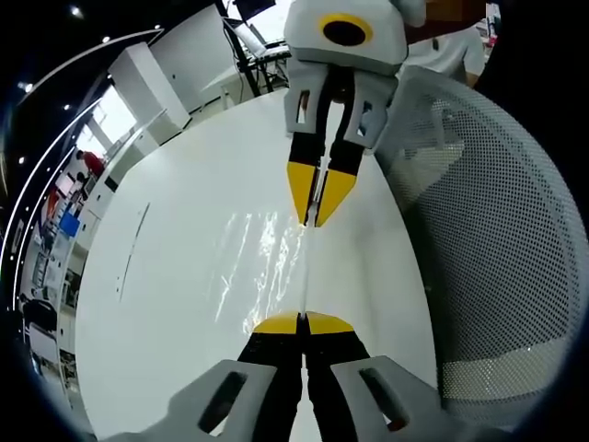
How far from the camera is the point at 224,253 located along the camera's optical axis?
0.276m

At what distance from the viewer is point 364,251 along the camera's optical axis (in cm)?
22.0

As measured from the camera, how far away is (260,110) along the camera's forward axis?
54.9cm

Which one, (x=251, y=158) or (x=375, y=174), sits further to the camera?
(x=251, y=158)

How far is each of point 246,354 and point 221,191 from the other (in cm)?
34.2

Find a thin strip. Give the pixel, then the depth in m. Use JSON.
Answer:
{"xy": [142, 221], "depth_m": 0.420}

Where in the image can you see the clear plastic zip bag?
(262, 267)

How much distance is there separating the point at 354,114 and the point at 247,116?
0.538 metres

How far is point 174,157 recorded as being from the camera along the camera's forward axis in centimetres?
58.1

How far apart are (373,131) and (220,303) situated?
0.870ft

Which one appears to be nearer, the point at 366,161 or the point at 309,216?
the point at 309,216

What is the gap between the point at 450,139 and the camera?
166 mm

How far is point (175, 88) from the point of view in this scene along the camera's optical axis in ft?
10.395

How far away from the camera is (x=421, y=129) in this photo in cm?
20.4

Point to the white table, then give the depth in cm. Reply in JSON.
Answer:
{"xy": [175, 305], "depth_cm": 24.8}

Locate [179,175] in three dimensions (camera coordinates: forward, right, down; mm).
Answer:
(473, -345, -132)

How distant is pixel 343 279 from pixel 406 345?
106 mm

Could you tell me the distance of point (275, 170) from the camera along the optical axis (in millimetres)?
345

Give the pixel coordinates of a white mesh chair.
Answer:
(488,257)

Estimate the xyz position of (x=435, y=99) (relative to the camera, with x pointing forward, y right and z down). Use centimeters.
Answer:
(16.6, 17.3, -15.4)

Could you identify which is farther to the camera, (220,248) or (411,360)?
(220,248)
